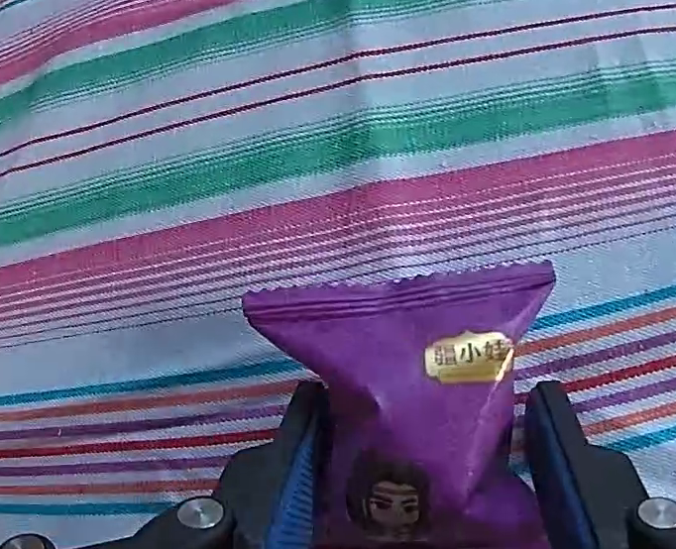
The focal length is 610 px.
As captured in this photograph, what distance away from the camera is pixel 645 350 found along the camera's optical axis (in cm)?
12.0

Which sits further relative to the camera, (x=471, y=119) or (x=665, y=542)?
(x=471, y=119)

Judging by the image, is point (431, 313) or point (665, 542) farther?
point (431, 313)

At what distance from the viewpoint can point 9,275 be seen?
6.48 inches

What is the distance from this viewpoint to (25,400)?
15.2cm

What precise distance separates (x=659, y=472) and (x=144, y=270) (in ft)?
0.43

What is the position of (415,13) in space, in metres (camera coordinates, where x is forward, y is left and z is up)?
(0.157, -0.020, 0.072)

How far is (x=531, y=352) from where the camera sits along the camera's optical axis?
0.411 ft

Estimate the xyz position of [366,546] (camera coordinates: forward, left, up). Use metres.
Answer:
(0.103, -0.004, -0.049)

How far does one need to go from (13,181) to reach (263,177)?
8.8 cm

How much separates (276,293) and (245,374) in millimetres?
36

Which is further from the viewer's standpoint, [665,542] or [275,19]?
[275,19]

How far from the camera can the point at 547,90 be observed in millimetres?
142

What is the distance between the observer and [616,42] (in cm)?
14.0

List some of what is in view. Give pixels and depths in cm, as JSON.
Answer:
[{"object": "purple snack packet", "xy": [422, 346], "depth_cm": 9.9}]

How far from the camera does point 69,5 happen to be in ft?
0.62

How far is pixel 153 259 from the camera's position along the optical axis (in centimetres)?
15.4

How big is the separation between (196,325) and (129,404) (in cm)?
2.7
